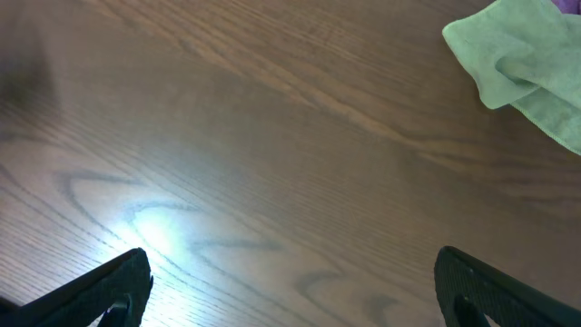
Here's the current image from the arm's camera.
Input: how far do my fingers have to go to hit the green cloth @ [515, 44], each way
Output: Right by 0.277 m; up by 0.054 m; forward by 0.317 m
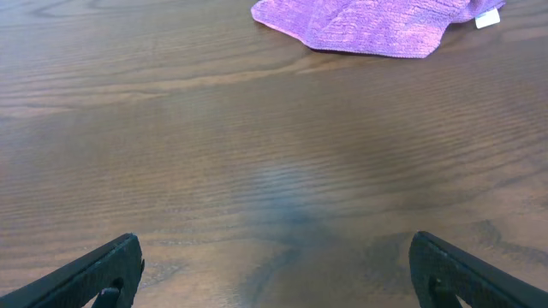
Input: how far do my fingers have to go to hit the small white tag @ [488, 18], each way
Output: Right by 0.236 m; up by 0.080 m; forward by 0.265 m
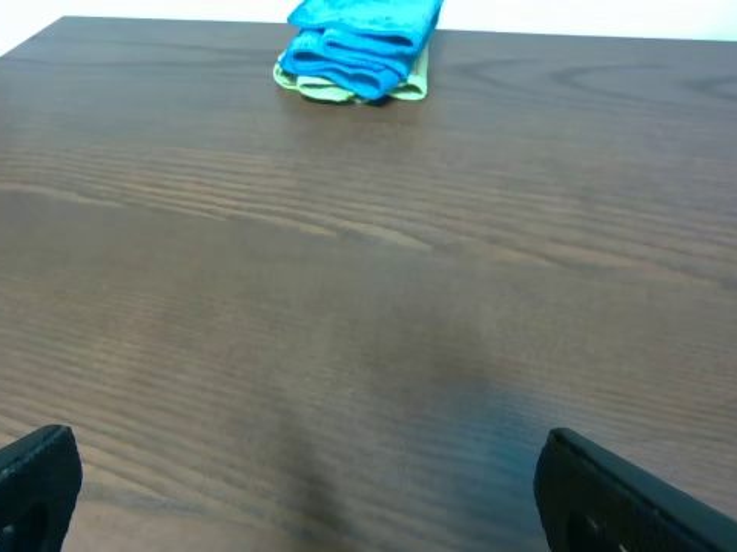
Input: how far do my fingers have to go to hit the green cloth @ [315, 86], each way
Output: Right by 0.010 m; up by 0.030 m; forward by 0.395 m
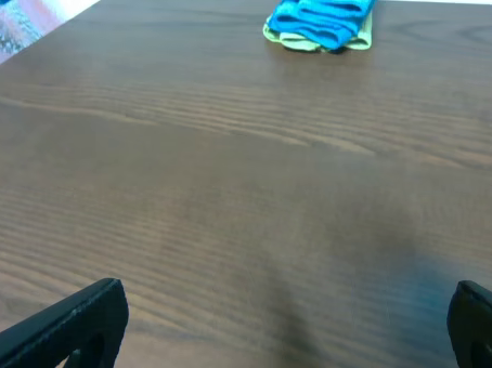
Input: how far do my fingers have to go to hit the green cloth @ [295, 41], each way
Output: Right by 0.013 m; up by 0.027 m; forward by 0.394 m
